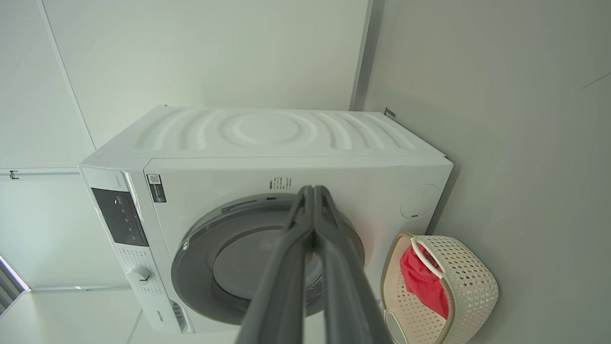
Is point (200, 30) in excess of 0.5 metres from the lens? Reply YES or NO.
YES
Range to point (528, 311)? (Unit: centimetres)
39.0 centimetres
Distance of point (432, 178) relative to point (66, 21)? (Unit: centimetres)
118.0 centimetres
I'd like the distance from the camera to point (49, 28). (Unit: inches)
28.9 inches
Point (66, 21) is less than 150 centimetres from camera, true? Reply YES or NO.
YES
